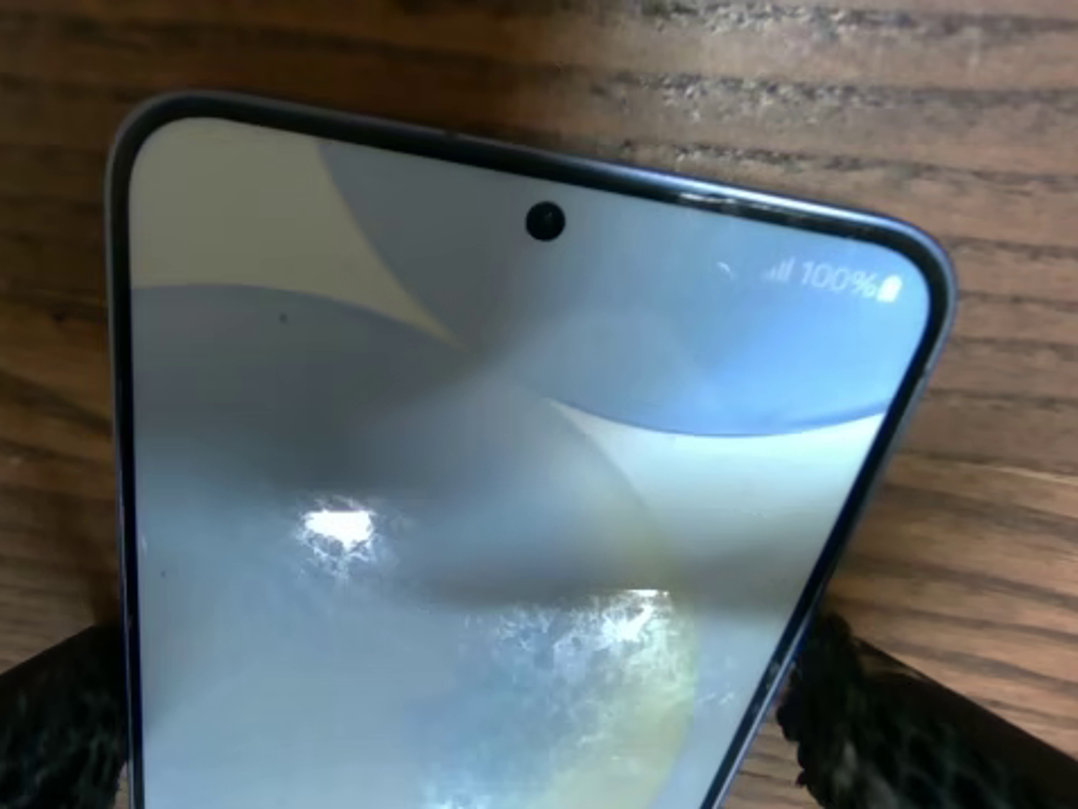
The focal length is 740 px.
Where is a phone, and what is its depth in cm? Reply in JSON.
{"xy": [518, 376], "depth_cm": 7.4}
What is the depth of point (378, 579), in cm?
8.4
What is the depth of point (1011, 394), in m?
0.079
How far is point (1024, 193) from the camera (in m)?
0.070
